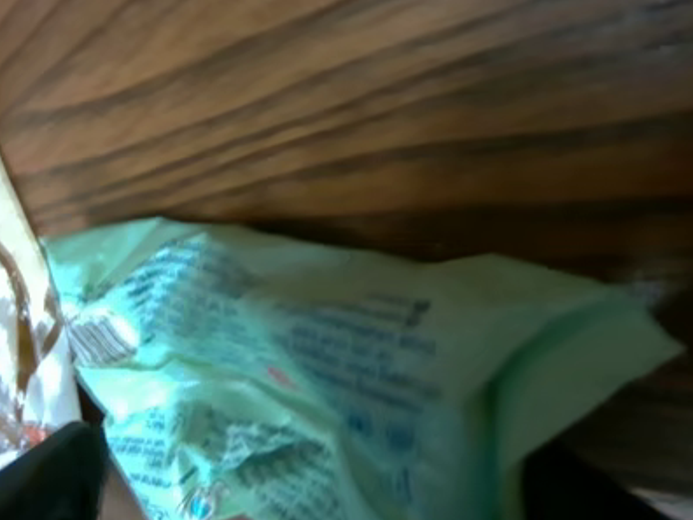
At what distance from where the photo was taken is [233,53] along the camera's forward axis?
3.51 inches

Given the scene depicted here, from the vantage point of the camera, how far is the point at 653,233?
2.79 inches

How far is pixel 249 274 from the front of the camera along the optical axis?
96 millimetres

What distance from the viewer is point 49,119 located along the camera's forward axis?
0.405ft

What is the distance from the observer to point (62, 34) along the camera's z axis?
0.108 meters

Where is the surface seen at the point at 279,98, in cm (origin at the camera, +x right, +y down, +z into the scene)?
(-1.1, -2.6, 8.9)

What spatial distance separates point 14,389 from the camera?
0.165 meters

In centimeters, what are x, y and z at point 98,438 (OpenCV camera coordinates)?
(-3.9, 2.8, 8.8)

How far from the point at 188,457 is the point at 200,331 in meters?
0.029

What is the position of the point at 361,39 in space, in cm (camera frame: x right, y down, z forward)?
(0.2, -3.0, 7.7)

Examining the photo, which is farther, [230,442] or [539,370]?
[230,442]

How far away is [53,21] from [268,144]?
0.054 m

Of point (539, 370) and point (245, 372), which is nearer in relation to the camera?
point (539, 370)

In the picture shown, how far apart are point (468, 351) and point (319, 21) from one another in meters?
0.050

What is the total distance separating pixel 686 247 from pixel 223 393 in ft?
0.255

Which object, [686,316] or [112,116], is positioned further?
[112,116]

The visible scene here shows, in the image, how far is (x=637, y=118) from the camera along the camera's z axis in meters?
0.065

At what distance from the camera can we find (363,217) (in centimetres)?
9.3

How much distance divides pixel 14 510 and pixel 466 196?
6.9cm

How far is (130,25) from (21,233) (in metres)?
0.083

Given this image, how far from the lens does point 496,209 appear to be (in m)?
0.080
